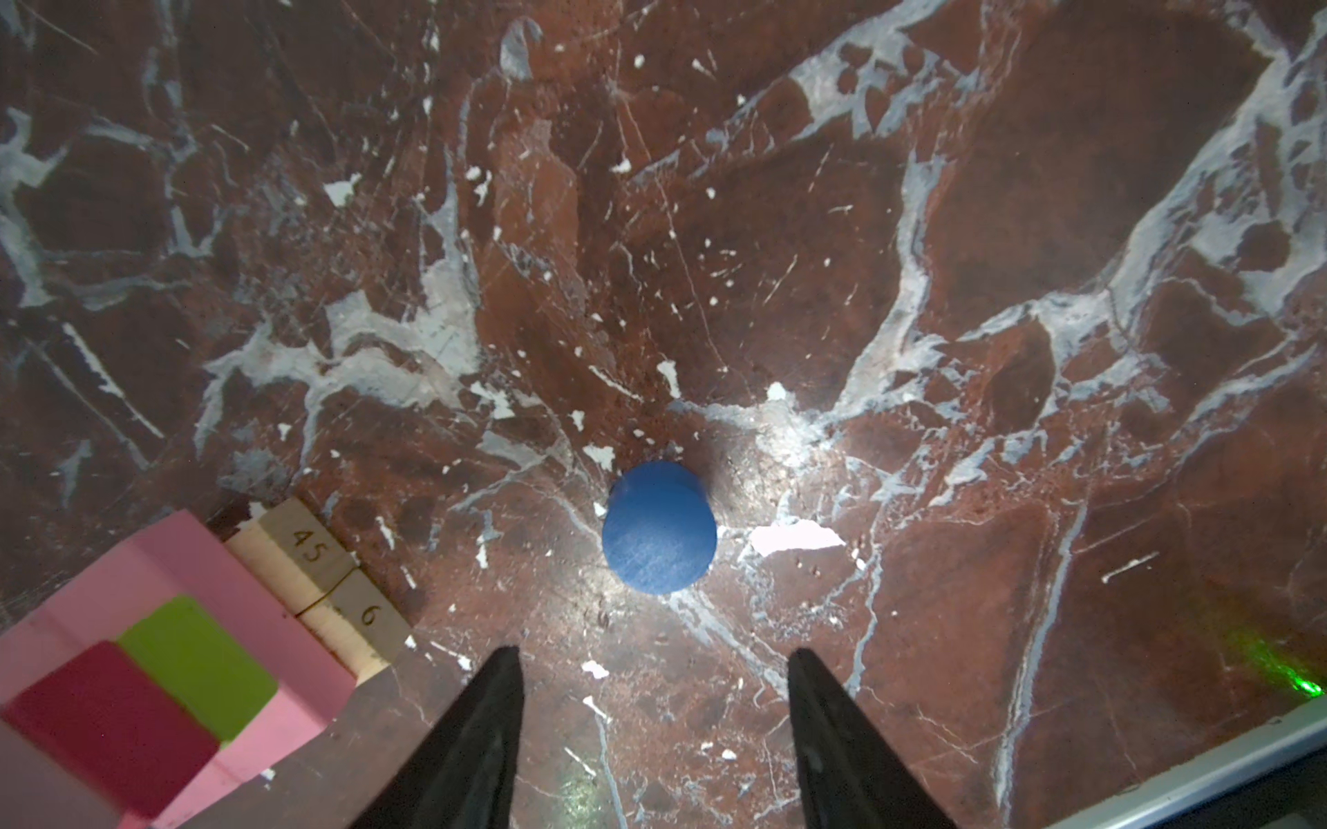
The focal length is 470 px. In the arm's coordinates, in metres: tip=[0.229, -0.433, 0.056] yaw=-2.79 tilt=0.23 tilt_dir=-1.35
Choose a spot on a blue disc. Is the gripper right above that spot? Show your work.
Blue disc: pixel (658, 526)
Where the gripper would land: (653, 591)
Offset right in the picture ~ 0.001 m
Offset up in the picture ~ 0.018 m
Picture right, in the arm's axes = (cos(yaw), sin(yaw)) = (cos(-2.79), sin(-2.79)) = (-0.939, -0.344)
Picture up, in the arm's axes = (-sin(yaw), cos(yaw)) = (0.344, -0.939)
Move = offset right * picture right + offset up * picture up = 0.001 * (-0.939, -0.344) + 0.018 * (0.344, -0.939) = (0.005, -0.017) m
New position = tip + move = (0.229, -0.433) + (0.005, -0.017) = (0.234, -0.450) m
Distance to move = sqrt(0.005**2 + (-0.017)**2) = 0.018 m
Lined up (within 0.02 m)? 0.018 < 0.02, so yes
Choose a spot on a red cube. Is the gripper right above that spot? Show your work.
Red cube: pixel (108, 716)
Where the gripper would land: (653, 591)
Offset right in the picture ~ -0.099 m
Offset up in the picture ~ 0.002 m
Picture right, in the arm's axes = (cos(yaw), sin(yaw)) = (cos(-2.79), sin(-2.79)) = (-0.939, -0.344)
Picture up, in the arm's axes = (-sin(yaw), cos(yaw)) = (0.344, -0.939)
Move = offset right * picture right + offset up * picture up = -0.099 * (-0.939, -0.344) + 0.002 * (0.344, -0.939) = (0.094, 0.032) m
New position = tip + move = (0.229, -0.433) + (0.094, 0.032) = (0.323, -0.401) m
Distance to move = sqrt(0.094**2 + 0.032**2) = 0.099 m
Lined up (within 0.02 m)? 0.099 >= 0.02, so no
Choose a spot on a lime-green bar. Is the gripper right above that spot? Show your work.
Lime-green bar: pixel (198, 664)
Where the gripper would land: (653, 591)
Offset right in the picture ~ -0.098 m
Offset up in the picture ~ 0.000 m
Picture right, in the arm's axes = (cos(yaw), sin(yaw)) = (cos(-2.79), sin(-2.79)) = (-0.939, -0.344)
Picture up, in the arm's axes = (-sin(yaw), cos(yaw)) = (0.344, -0.939)
Move = offset right * picture right + offset up * picture up = -0.098 * (-0.939, -0.344) + 0.000 * (0.344, -0.939) = (0.092, 0.034) m
New position = tip + move = (0.229, -0.433) + (0.092, 0.034) = (0.321, -0.399) m
Distance to move = sqrt(0.092**2 + 0.034**2) = 0.098 m
Lined up (within 0.02 m)? 0.098 >= 0.02, so no
